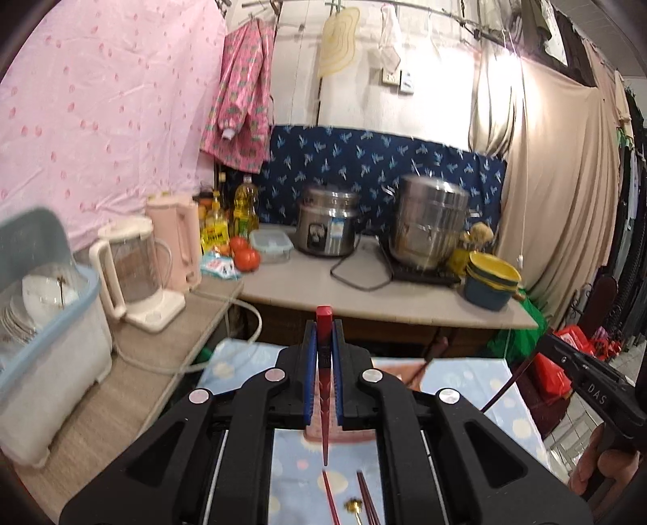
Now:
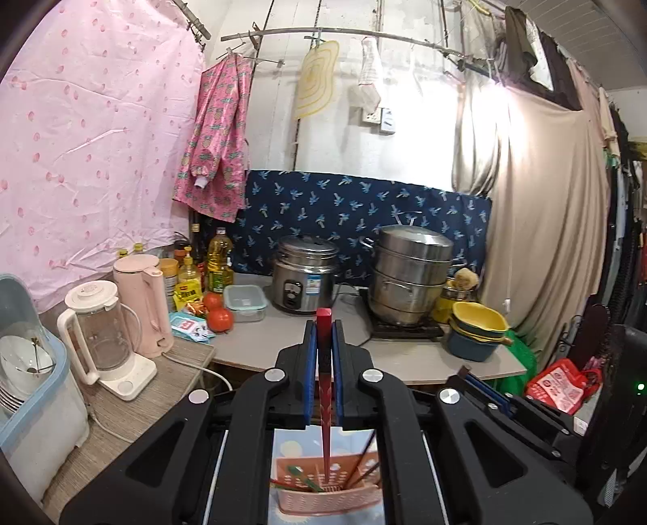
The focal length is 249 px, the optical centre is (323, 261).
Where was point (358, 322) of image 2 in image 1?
[378, 266]
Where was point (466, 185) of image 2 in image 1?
[482, 146]
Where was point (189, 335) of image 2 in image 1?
[217, 273]
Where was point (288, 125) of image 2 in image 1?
[311, 84]
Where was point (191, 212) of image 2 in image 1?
[216, 165]
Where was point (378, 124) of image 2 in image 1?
[398, 85]
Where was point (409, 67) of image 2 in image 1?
[426, 34]
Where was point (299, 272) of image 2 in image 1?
[324, 216]
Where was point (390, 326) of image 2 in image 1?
[409, 270]
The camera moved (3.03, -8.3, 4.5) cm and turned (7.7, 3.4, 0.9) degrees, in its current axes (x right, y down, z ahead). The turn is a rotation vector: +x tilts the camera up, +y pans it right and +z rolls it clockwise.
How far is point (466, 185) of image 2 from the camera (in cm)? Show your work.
Same point in image 1: (482, 146)
Lens distortion: too large to triangulate
Depth: about 105.9 cm
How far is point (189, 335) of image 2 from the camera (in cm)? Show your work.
Same point in image 1: (217, 273)
Lens distortion: too large to triangulate
Depth: about 61.8 cm
